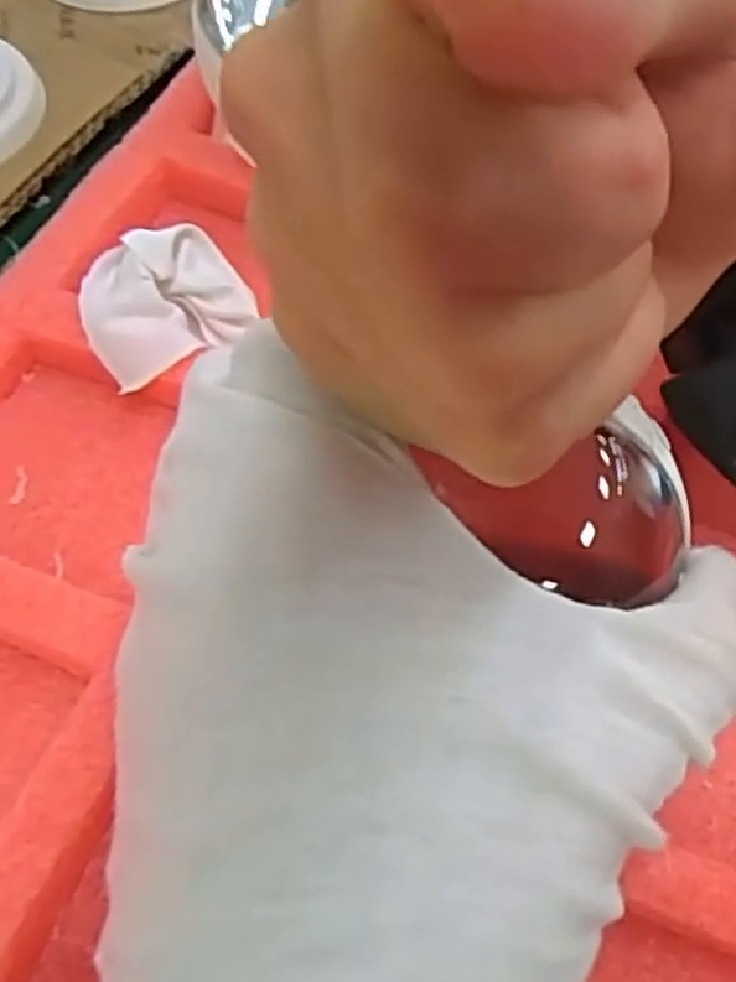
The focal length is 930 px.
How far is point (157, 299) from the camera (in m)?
0.23
